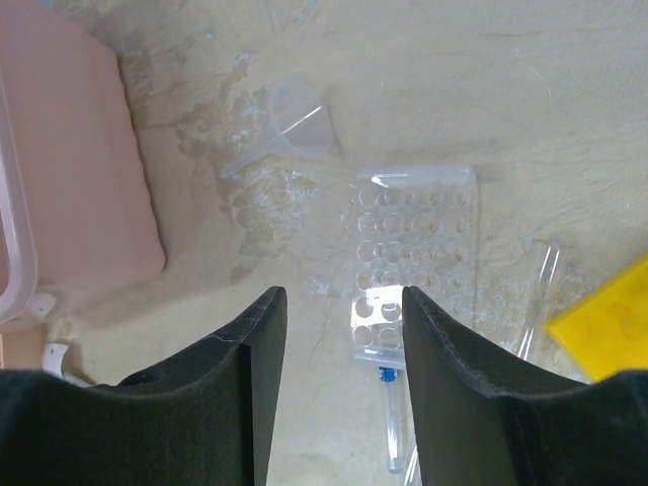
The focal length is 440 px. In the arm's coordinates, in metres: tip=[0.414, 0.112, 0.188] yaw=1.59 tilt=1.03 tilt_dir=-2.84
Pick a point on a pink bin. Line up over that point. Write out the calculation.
Pink bin: pixel (34, 233)
Where the gripper would land: (451, 288)
Offset right in the picture: about -0.244 m
Offset up in the picture: about 0.036 m
Picture right, in the arm's axes = (cos(yaw), sin(yaw)) = (cos(1.59), sin(1.59)) = (-0.019, 1.000)
Picture up, in the arm's axes = (-sin(yaw), cos(yaw)) = (-1.000, -0.019)
Move = offset right * picture right + offset up * picture up = -0.244 * (-0.019, 1.000) + 0.036 * (-1.000, -0.019) = (-0.031, -0.245) m
Goal = tip + move = (0.414, 0.112) + (-0.031, -0.245) = (0.383, -0.133) m
Distance to move = sqrt((-0.031)^2 + (-0.245)^2) = 0.247 m
Lined up before the move (within 0.02 m)? 0.247 >= 0.02, so no
